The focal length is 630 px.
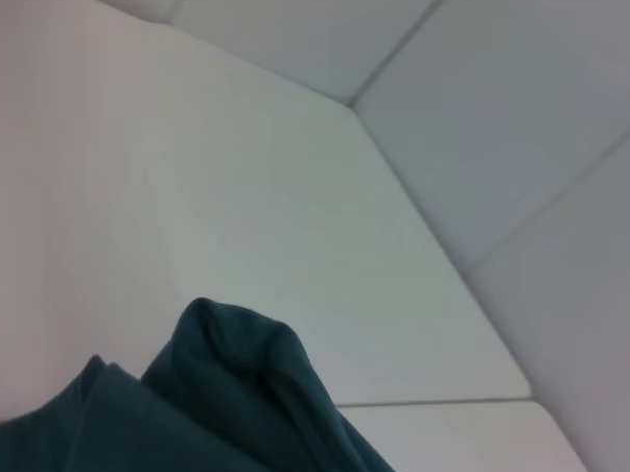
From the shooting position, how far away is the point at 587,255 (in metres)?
0.82

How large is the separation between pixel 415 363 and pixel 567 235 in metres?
0.30

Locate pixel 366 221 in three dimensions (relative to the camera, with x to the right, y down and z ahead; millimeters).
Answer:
(69, -19, 853)

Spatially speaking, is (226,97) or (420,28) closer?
(226,97)

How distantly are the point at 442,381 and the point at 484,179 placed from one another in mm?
358

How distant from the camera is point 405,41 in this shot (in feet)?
3.51

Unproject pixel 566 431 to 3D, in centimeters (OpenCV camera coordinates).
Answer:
(31.3, 24.4, 80.5)

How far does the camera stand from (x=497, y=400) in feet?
2.46

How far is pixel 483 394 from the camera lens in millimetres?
737

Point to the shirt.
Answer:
[236,403]

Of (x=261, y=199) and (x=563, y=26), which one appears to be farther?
(x=563, y=26)

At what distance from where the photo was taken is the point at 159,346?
0.47m

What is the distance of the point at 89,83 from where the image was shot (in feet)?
2.15

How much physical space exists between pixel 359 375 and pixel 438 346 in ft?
0.57

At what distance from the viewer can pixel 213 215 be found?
63.2 centimetres

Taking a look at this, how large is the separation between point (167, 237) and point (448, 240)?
523 millimetres

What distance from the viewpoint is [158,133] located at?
0.67m
